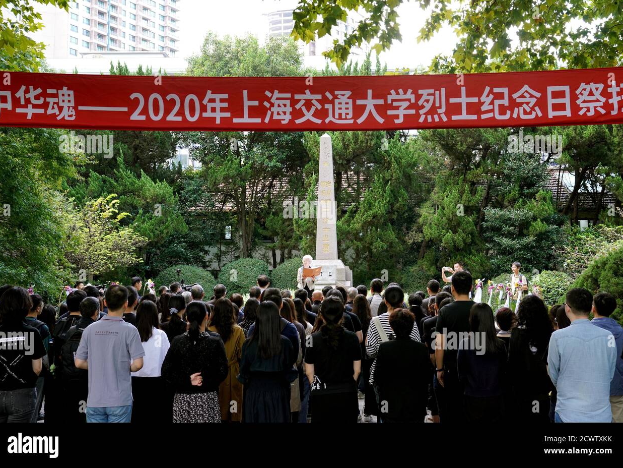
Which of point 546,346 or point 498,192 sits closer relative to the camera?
point 546,346

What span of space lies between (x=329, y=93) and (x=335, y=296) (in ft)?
5.66

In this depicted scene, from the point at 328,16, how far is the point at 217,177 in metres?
21.5

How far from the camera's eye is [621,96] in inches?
198

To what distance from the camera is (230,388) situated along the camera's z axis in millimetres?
5471

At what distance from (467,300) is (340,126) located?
184 centimetres

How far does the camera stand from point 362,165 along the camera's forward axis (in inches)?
1098

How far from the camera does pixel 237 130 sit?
5.40 meters

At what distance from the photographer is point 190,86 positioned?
16.9 ft

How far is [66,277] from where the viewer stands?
13.7 meters

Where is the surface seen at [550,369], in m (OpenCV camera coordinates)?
(1.73, 0.98, 4.41)

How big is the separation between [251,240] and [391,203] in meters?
7.23

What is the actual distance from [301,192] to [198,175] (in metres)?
5.44

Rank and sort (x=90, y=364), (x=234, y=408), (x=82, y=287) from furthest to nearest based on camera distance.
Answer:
1. (x=82, y=287)
2. (x=234, y=408)
3. (x=90, y=364)

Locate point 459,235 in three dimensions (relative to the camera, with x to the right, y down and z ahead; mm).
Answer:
(6053, 51, 24971)

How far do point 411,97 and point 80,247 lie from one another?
17.4 meters

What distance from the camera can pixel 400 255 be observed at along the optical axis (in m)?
27.1

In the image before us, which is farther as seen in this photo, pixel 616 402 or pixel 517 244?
pixel 517 244

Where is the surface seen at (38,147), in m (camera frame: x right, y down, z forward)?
(-5.36, -1.69, 11.91)

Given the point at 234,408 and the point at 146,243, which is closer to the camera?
the point at 234,408

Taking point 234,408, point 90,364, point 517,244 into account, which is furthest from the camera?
point 517,244

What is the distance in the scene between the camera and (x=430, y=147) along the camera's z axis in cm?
2714

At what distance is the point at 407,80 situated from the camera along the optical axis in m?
5.16
